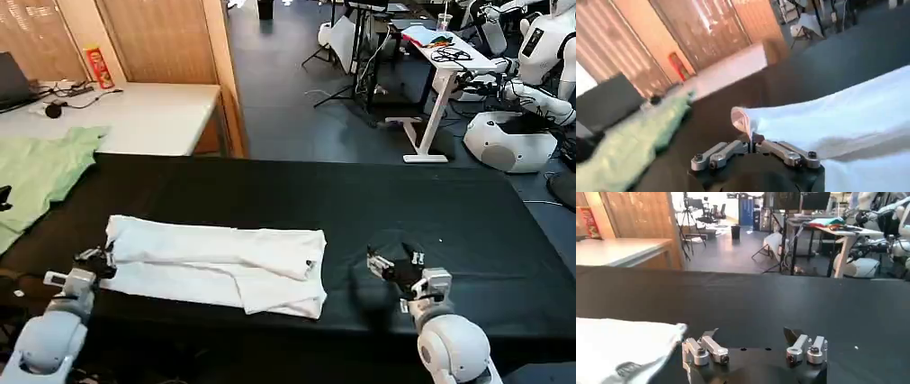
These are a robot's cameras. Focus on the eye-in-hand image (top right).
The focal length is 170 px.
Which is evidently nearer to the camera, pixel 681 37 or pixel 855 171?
pixel 855 171

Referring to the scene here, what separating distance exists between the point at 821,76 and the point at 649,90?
166.2 cm

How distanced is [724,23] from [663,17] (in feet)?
1.406

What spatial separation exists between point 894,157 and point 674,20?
4.481ft

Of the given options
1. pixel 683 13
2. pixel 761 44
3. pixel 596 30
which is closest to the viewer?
pixel 761 44

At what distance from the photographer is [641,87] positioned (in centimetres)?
162.8

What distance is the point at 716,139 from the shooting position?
38.2 centimetres

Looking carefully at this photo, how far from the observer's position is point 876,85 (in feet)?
0.901

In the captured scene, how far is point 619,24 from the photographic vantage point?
1.455 metres

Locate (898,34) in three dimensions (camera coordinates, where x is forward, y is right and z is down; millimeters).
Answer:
(375, 342, -135)

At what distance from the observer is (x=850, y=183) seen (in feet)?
0.569

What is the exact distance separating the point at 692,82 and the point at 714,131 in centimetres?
68.2

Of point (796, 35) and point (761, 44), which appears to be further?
point (796, 35)

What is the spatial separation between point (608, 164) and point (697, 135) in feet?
1.109

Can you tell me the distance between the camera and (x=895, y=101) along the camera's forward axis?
0.239m

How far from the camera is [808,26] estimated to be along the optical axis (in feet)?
9.661

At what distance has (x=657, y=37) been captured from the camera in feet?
4.425

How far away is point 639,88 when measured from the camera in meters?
1.626

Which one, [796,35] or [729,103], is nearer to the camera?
[729,103]

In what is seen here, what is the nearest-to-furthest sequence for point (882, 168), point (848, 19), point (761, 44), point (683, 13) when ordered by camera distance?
point (882, 168), point (761, 44), point (683, 13), point (848, 19)

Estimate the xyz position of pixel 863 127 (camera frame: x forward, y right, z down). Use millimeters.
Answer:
(223, 159, 41)

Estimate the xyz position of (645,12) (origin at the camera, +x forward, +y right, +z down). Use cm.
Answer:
(123.9, -70.0, -60.4)

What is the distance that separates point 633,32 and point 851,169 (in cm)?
181.3
